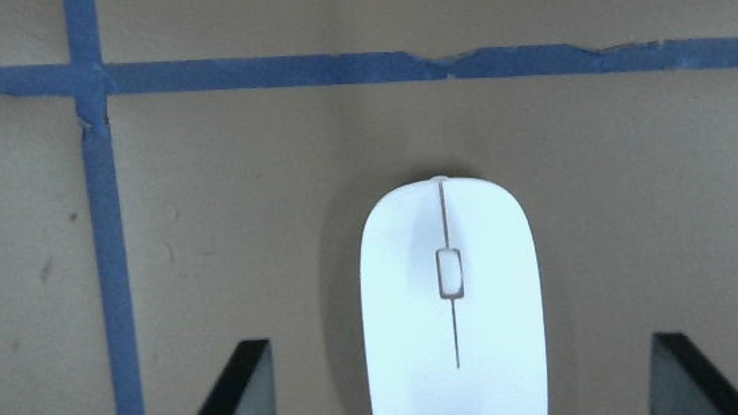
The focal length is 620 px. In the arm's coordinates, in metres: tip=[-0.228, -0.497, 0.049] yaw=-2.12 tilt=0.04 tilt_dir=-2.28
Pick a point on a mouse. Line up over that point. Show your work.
Mouse: pixel (452, 328)
Spot straight below the gripper: (446, 298)
Offset right in the picture: about 0.001 m
Offset up in the picture: about -0.010 m
Picture right, in the arm's axes = (cos(yaw), sin(yaw)) = (cos(-2.12), sin(-2.12)) = (-0.522, -0.853)
Picture up, in the arm's axes = (-sin(yaw), cos(yaw)) = (0.853, -0.522)
Move = offset right * picture right + offset up * picture up = 0.001 * (-0.522, -0.853) + (-0.010) * (0.853, -0.522) = (-0.009, 0.004) m
Target = tip + move = (-0.228, -0.497) + (-0.009, 0.004) = (-0.237, -0.493) m
Length of the move = sqrt((-0.009)^2 + 0.004^2) = 0.010 m
Lined up to begin with (within 0.02 m)? 0.010 < 0.02, so yes
